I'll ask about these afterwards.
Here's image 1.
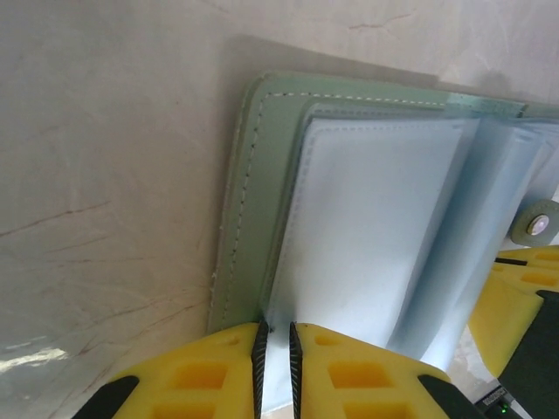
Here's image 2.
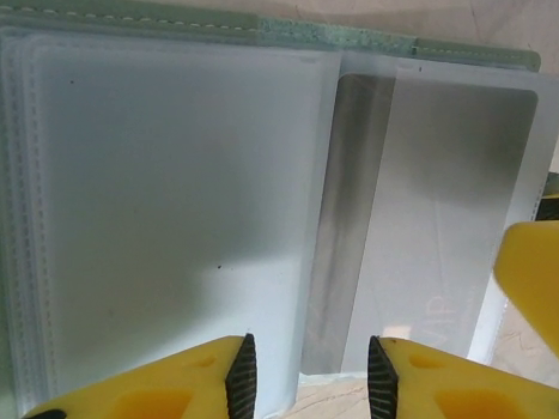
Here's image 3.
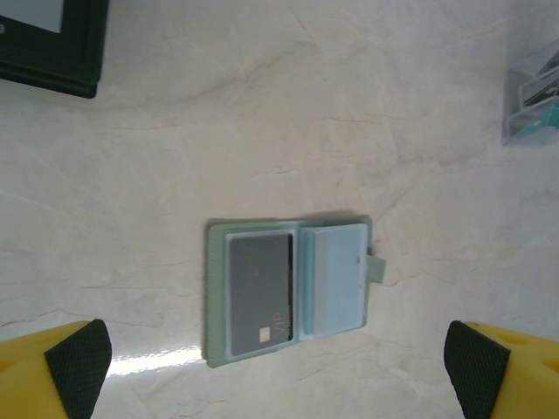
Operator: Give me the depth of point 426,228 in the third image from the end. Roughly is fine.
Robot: 11 cm.
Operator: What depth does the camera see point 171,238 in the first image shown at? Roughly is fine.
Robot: Somewhere near 7 cm.
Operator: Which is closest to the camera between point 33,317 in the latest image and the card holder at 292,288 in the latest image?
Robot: The nearer one is point 33,317 in the latest image.
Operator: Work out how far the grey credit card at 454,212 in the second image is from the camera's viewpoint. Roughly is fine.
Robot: I'd say 12 cm.
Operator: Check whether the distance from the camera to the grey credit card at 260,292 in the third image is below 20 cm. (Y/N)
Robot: N
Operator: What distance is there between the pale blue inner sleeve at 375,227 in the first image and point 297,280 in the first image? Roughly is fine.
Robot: They're about 3 cm apart.
